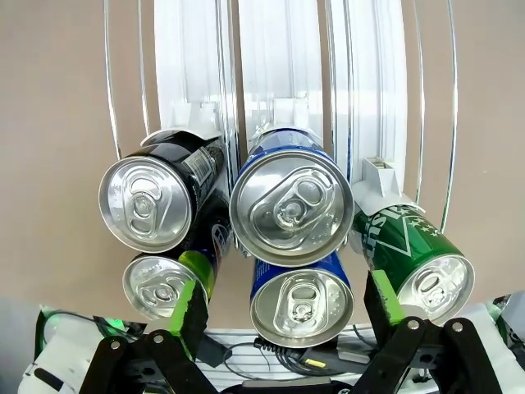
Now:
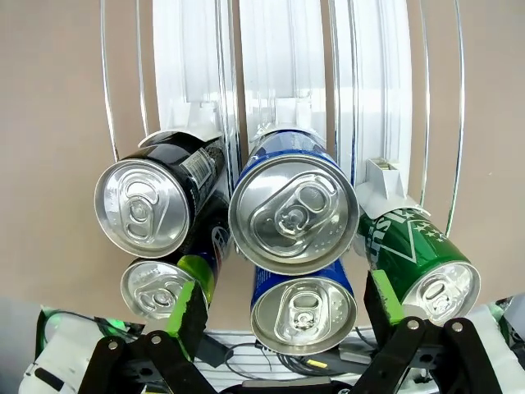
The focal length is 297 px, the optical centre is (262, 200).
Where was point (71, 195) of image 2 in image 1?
[73, 195]
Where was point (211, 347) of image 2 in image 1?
[210, 347]
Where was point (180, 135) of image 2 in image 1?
[182, 134]
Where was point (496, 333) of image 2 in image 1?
[495, 333]
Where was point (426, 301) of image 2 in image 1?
[422, 294]
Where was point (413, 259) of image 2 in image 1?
[408, 253]
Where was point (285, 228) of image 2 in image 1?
[283, 221]
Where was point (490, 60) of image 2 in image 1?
[484, 61]
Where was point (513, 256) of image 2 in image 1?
[509, 254]
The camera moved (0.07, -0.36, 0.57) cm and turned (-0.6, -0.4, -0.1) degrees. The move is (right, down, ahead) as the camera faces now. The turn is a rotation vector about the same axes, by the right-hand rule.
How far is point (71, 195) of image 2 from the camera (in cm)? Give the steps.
Match in image 1: (73, 195)
Lens distortion: too large to triangulate
Depth by eye ≈ 27.2 cm
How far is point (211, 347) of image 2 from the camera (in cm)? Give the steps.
Match in image 1: (210, 347)
Lens distortion: too large to triangulate
Depth by eye ≈ 52.1 cm
